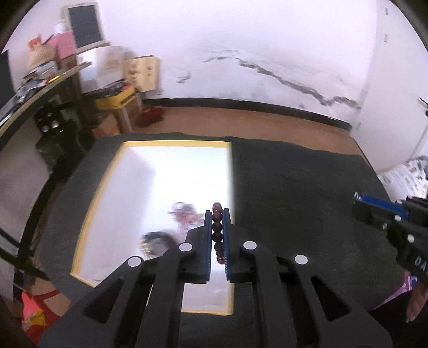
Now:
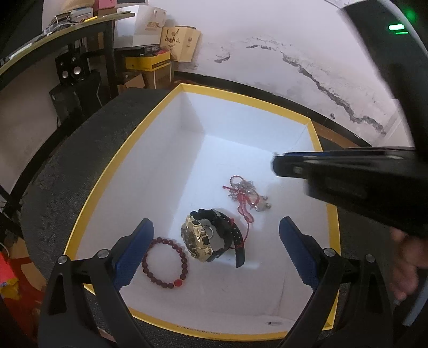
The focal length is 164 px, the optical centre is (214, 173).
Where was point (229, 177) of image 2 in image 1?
[173, 203]
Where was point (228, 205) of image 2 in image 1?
[173, 225]
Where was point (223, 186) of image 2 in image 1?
[168, 212]
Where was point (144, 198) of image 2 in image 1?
[119, 229]
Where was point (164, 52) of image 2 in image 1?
[127, 88]
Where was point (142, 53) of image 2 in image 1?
[107, 94]
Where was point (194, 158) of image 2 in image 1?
[148, 194]
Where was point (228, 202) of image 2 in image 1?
[172, 223]
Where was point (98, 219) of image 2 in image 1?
[89, 246]
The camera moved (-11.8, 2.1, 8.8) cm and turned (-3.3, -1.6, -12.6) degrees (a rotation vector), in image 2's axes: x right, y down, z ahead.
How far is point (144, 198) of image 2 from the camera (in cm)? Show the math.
Match in image 1: (119, 229)
Lens distortion: too large to triangulate
Depth ≈ 22.8 cm
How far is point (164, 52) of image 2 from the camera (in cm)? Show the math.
Match in image 1: (127, 88)
Lens distortion: too large to triangulate
Depth ≈ 93.8 cm
